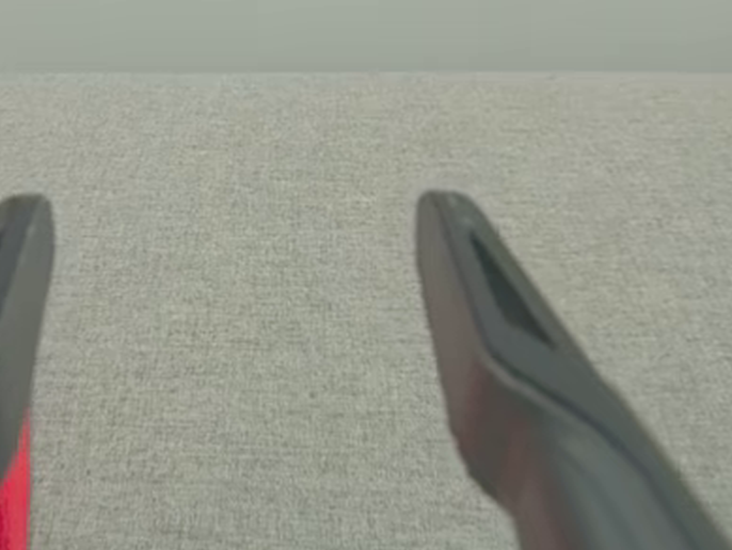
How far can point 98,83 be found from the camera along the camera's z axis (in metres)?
0.447

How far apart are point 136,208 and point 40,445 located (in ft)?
0.379

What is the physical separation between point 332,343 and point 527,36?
452 millimetres

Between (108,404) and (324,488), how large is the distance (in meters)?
0.070

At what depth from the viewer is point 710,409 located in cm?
29.3

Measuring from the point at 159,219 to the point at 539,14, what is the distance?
1.387 ft

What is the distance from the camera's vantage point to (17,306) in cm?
8.5

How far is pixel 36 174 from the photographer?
0.367 meters

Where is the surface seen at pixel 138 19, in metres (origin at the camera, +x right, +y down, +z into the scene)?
(-0.172, -0.196, 0.675)

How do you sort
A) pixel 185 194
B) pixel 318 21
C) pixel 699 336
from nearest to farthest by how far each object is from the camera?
pixel 699 336 → pixel 185 194 → pixel 318 21

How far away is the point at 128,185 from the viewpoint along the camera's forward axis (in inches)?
14.32

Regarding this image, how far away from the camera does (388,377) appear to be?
0.292 meters

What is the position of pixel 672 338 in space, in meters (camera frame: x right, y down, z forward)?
(0.094, 0.018, 0.313)

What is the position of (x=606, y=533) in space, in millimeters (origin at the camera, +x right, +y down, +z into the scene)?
(17, 18, 72)

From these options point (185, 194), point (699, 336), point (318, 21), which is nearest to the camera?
point (699, 336)

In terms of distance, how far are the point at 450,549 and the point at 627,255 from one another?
0.139 meters

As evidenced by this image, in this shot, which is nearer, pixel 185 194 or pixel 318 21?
pixel 185 194

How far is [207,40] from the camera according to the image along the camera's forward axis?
0.686 metres

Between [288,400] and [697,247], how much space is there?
0.160 meters

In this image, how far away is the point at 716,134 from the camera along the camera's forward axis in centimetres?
41.7

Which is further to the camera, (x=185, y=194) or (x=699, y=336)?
(x=185, y=194)

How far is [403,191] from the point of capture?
0.367 metres
